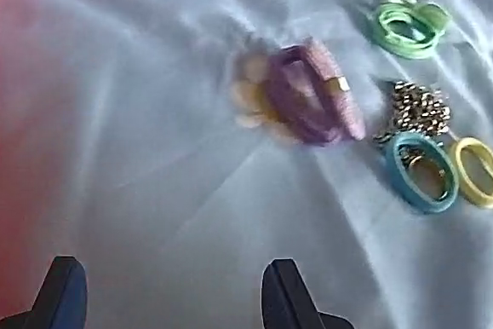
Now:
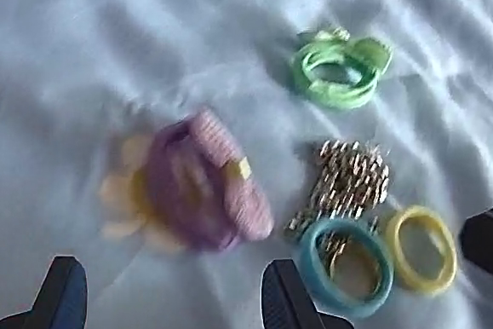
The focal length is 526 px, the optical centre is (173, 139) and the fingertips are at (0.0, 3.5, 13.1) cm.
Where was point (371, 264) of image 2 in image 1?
[439, 174]
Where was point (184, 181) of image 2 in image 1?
[297, 91]
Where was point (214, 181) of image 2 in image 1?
[320, 94]
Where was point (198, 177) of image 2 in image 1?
[307, 92]
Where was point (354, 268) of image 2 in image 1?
[426, 175]
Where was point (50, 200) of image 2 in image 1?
[194, 94]
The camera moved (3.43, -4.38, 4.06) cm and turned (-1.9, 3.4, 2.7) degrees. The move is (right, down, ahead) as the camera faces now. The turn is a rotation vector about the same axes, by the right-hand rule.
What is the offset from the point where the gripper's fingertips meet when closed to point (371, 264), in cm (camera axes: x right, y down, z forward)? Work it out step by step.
In image 1: (439, 174)
Lens distortion: significant, but it mostly cancels in the depth
With the camera's turn undone = (439, 174) rotated by (1.9, -3.4, -2.7) degrees = (402, 144)
Parallax in y = 144 - 264 = -120 px
Pixels from centre = 144 - 139 = 5 px
Depth = (focal length * move down - pixels from centre * move ahead) / parallax = (526 * (-4.38) - 5 * 4.06) / (-120) = (-2303.88 - 20.3) / (-120) = -2324.18 / (-120) = 19.4 cm
Right of the camera ~ 7.8 cm
Down from the camera ~ 4.9 cm
Offset = (right, down, depth) - fingertips = (7.8, 4.9, 19.4) - (0.0, 3.5, 13.1) = (7.8, 1.4, 6.3) cm
Between the fingers? no
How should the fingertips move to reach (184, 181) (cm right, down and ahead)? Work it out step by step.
In image 1: (297, 91)
Lens distortion: small
With the camera's turn undone = (297, 91) rotated by (1.9, -3.4, -2.7) degrees = (262, 69)
Parallax in y = 69 - 181 = -112 px
Pixels from centre = 69 - 139 = -70 px
Depth = (focal length * move down - pixels from centre * move ahead) / parallax = (526 * (-4.38) - (-70) * 4.06) / (-112) = (-2303.88 - (-284.2)) / (-112) = -2019.68 / (-112) = 18.0 cm
Right of the camera = (x - centre x) * depth / focal length = (184 - 173) * 18.0 / 526 = 0.4 cm
Down from the camera = (y - centre y) * depth / focal length = (181 - 139) * 18.0 / 526 = 1.4 cm
Offset = (right, down, depth) - fingertips = (0.4, 1.4, 18.0) - (0.0, 3.5, 13.1) = (0.4, -2.1, 4.9) cm
Between the fingers? no
